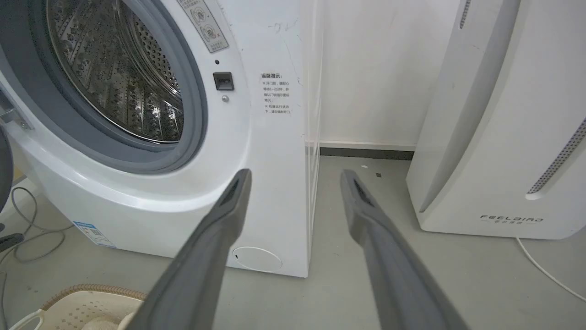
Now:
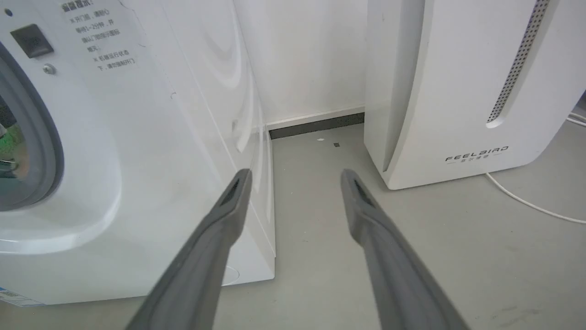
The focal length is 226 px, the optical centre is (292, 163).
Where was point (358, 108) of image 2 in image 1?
[407, 146]
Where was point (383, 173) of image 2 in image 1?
[420, 213]
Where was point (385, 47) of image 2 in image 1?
[449, 110]
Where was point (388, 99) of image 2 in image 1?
[441, 153]
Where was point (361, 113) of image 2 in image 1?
[410, 152]
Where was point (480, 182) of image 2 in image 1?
[509, 245]
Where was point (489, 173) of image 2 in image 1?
[519, 238]
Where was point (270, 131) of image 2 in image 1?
[321, 148]
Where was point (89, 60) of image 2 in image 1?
[262, 105]
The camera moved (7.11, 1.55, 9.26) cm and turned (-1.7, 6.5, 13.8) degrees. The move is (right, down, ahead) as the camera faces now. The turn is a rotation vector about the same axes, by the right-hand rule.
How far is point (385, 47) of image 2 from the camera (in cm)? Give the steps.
Same point in image 1: (449, 110)
Lens distortion: small
Corrected for the turn = (449, 110) rotated by (1.7, -6.5, -13.8) degrees = (399, 75)
Parallax in y = 75 - 47 = 28 px
Pixels from centre = 75 - 163 = -88 px
Depth = (focal length * move down - pixels from centre * move ahead) / parallax = (226 * 1.55 - (-88) * 9.26) / 28 = (350.3 - (-814.88)) / 28 = 1165.18 / 28 = 41.6 cm
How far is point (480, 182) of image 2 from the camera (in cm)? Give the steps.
Same point in image 1: (509, 245)
Lens distortion: too large to triangulate
Depth by eye ~ 55.5 cm
